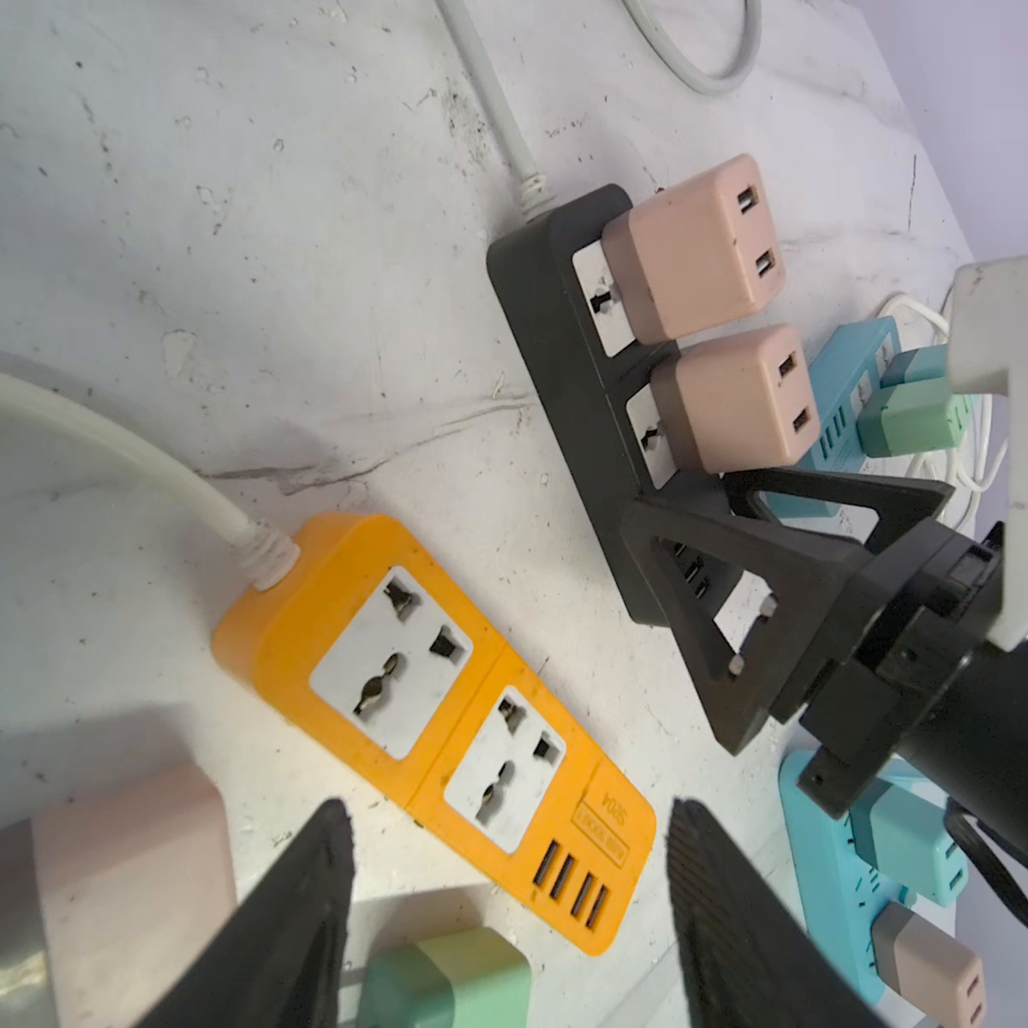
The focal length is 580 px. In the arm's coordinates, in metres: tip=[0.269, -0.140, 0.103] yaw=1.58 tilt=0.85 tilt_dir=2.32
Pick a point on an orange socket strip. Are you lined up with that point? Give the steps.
Orange socket strip: pixel (365, 644)
Going straight down, the gripper lands at: (358, 747)
Error right in the image ≈ 0.001 m
Error up in the image ≈ 0.023 m
Image right, in the arm's axes = (cos(yaw), sin(yaw)) = (cos(1.58), sin(1.58)) = (-0.009, 1.000)
Image up, in the arm's axes = (-sin(yaw), cos(yaw)) = (-1.000, -0.009)
Move = error right × image right + error up × image up = 0.001 × (-0.009, 1.000) + 0.023 × (-1.000, -0.009) = (-0.023, 0.001) m
Goal = tip + move = (0.269, -0.140) + (-0.023, 0.001) = (0.246, -0.139) m
Length of the move = √((-0.023)² + 0.001²) = 0.023 m
Lined up (within 0.02 m)? 0.023 ≥ 0.02, so no
